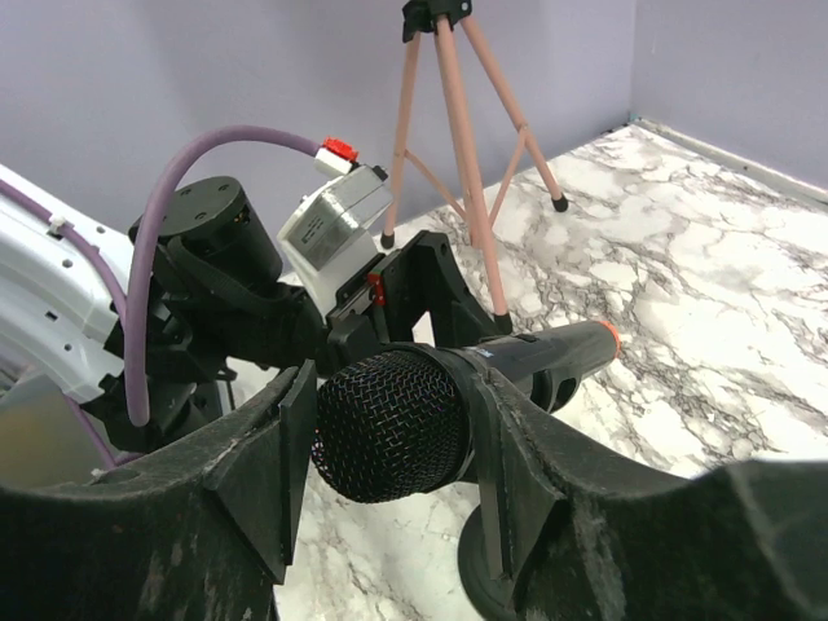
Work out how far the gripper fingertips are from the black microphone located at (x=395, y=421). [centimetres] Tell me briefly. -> 1.5 cm from the fingertips.
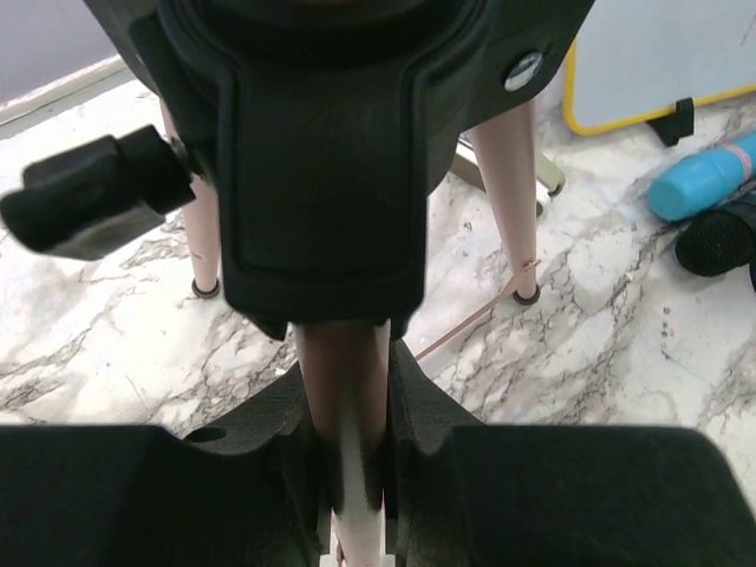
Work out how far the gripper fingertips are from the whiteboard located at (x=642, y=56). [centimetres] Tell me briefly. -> 35.6 cm from the fingertips.
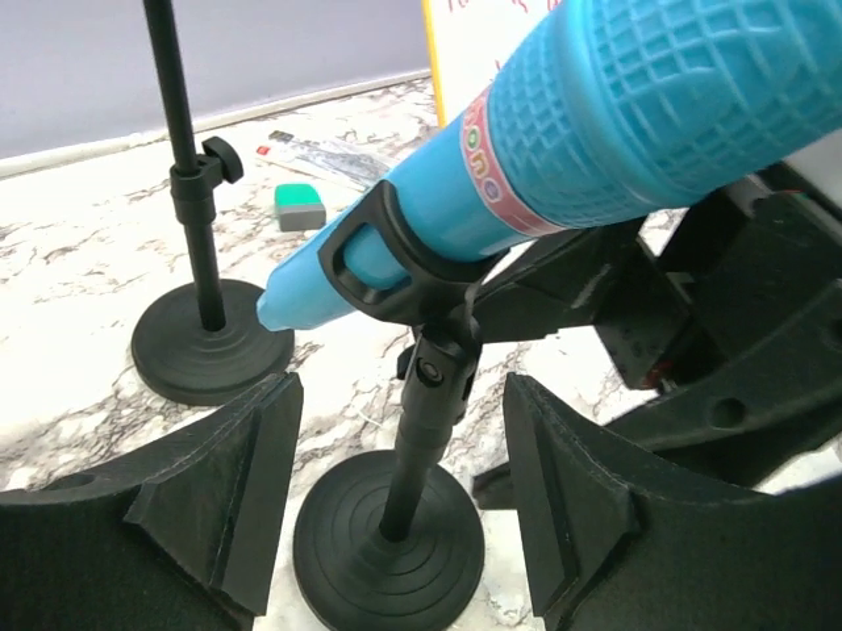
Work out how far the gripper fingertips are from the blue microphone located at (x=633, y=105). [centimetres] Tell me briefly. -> 9.6 cm from the fingertips.
